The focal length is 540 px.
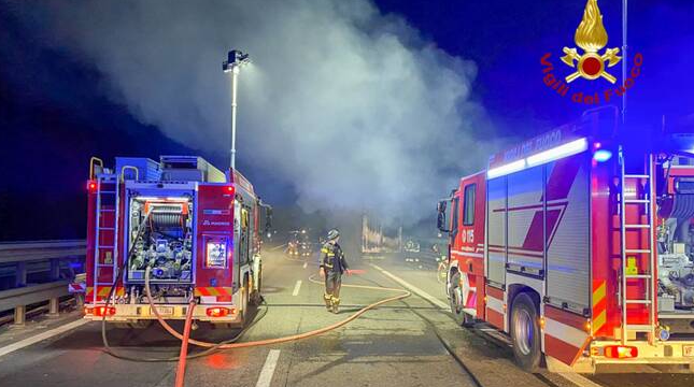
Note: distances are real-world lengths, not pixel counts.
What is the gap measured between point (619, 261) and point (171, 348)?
5.56 m

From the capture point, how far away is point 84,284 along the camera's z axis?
319 inches

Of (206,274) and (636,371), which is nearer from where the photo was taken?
(636,371)

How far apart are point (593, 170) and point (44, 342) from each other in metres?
7.26

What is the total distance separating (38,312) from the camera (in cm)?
982

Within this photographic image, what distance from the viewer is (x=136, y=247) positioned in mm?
7934

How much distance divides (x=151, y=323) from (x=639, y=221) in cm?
714

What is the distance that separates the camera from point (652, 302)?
501 centimetres

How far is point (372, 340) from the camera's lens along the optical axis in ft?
25.9

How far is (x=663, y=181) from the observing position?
5.26 metres

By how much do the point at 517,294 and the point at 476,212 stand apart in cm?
192

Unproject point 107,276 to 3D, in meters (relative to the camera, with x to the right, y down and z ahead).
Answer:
(-3.30, 1.15, 7.45)

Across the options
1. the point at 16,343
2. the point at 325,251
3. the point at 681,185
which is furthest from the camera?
the point at 325,251

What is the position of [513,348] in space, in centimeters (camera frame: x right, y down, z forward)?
(206, 192, 671)

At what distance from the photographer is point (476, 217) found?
8390 mm

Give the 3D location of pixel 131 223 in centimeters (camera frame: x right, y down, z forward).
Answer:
(-312, 43, 784)

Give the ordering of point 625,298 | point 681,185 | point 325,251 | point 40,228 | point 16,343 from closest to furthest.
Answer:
point 625,298 → point 681,185 → point 16,343 → point 325,251 → point 40,228

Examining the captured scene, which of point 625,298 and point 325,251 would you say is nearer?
point 625,298

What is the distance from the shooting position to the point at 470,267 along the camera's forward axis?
857cm

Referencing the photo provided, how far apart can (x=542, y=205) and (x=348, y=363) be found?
9.55 ft

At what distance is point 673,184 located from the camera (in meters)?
5.74

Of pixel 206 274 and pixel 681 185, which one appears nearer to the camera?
pixel 681 185

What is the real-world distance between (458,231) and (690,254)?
365 centimetres
